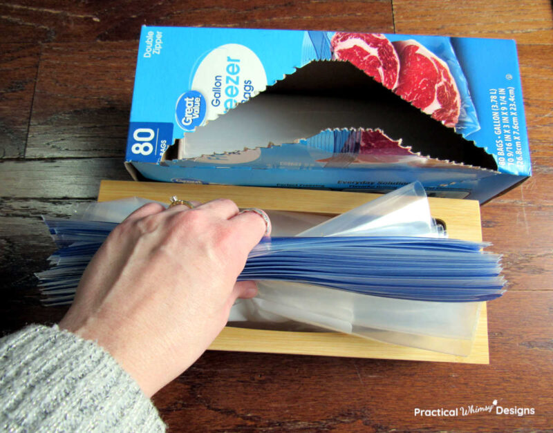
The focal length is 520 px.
Find the difference in distance from the camera, the point at 117,90 versus the wooden tray seen at 330,205.
Answer: Approximately 90 mm.
does the point at 546,109 sit closer to the lens than the point at 238,52 does
Reply YES or NO.
Answer: NO.
What's the range from the camera to the point at 453,116?
Answer: Approximately 335 mm.
What's the straight distance from the point at 546,109 over to the wooden tray seen at 330,205?
Answer: Approximately 236 mm.
Judging from the image, how far is the point at 453,116 from the point at 117,90?
Answer: Approximately 292 mm.
